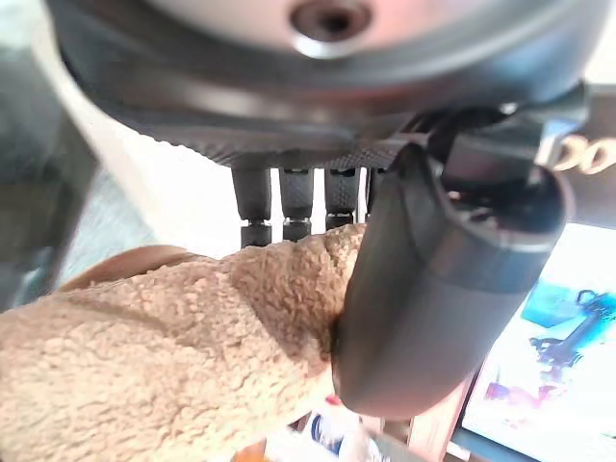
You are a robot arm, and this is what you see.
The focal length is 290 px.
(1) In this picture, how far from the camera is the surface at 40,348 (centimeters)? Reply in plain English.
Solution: Somewhere near 7.9 cm.
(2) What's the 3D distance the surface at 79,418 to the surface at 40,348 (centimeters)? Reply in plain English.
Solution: It's about 2.2 cm.
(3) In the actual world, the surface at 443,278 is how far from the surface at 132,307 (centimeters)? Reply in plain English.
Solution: roughly 9.0 cm
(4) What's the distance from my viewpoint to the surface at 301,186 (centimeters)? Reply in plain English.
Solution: 13.0 cm, roughly.
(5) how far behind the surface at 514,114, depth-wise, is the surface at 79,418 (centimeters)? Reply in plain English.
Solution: 2.1 cm more distance.
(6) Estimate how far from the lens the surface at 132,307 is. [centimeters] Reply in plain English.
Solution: Around 9.0 cm.
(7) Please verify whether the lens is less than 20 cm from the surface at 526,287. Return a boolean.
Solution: true
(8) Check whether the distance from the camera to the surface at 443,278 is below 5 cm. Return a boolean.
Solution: false
